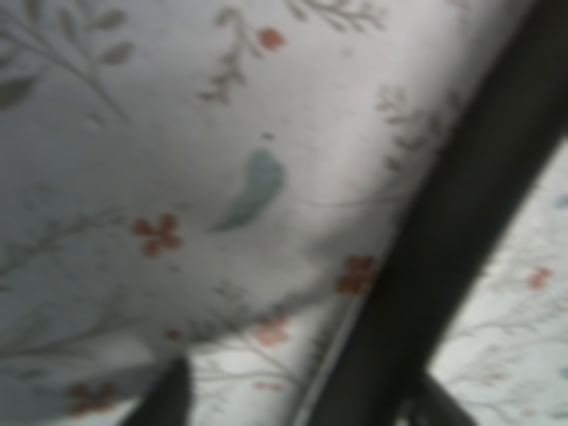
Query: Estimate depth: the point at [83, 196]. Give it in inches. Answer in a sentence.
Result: Seen from the camera, the point at [83, 196] lies at a depth of 2.9 inches.
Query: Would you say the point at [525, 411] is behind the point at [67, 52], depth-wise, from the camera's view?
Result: Yes
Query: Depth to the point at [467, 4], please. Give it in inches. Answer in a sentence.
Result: Seen from the camera, the point at [467, 4] lies at a depth of 3.4 inches.
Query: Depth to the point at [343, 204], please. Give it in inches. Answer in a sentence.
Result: In camera coordinates, the point at [343, 204] has a depth of 3.7 inches.
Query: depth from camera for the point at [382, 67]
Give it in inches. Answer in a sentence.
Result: Measured from the camera, the point at [382, 67] is 3.3 inches away.
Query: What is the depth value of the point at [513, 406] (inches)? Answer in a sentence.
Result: The distance from the camera to the point at [513, 406] is 6.7 inches.
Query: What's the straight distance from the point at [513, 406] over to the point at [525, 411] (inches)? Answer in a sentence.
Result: The real-world distance between the point at [513, 406] and the point at [525, 411] is approximately 0.6 inches.
